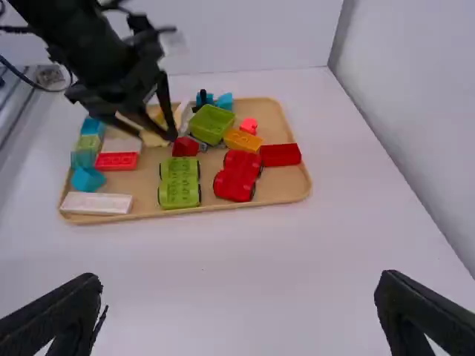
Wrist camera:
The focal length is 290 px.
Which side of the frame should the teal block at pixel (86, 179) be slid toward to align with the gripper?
right

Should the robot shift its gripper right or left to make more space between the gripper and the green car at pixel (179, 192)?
right

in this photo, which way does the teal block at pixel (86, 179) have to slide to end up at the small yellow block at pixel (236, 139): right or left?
right

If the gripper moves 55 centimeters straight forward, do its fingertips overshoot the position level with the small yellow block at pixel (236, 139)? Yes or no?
yes

